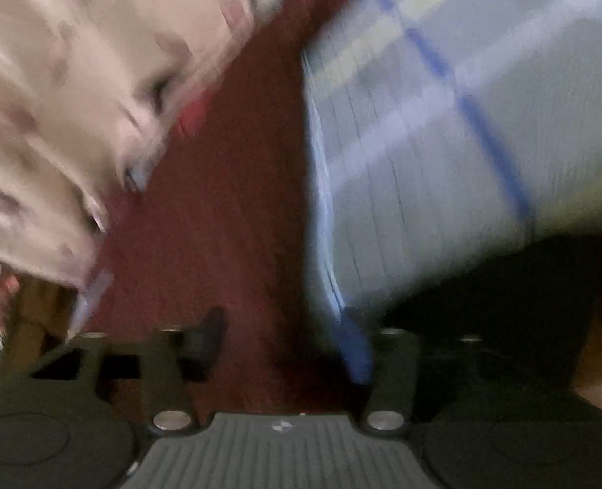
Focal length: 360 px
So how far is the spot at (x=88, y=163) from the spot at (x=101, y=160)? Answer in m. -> Somewhere around 0.041 m.
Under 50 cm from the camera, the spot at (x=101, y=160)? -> no
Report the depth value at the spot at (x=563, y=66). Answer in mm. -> About 149 mm.
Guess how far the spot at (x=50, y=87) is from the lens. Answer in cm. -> 65.8 cm or so.
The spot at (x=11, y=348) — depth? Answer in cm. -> Approximately 104.6 cm.
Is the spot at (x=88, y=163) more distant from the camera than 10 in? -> yes
